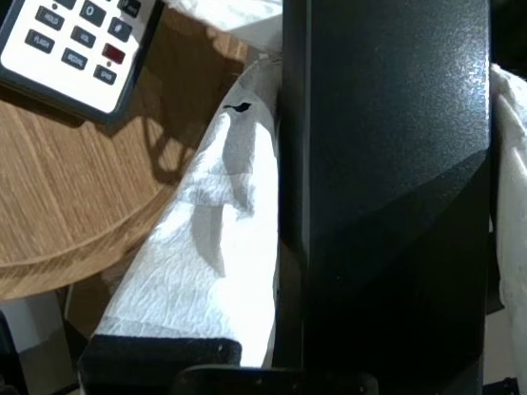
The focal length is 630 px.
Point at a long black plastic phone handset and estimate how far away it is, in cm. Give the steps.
Position in the image: (384, 46)
Edge pixels: (282, 98), (487, 86)
Size in pixels = sqrt((487 - 282)**2 + (98 - 86)**2) = 205 px
True size ~ 3.3 cm
Depth = focal length * true size / size in pixels = 630 * 3.3 / 205 = 10.1 cm
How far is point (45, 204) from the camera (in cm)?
34.8
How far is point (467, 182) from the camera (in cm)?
9.8
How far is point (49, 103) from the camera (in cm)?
31.5
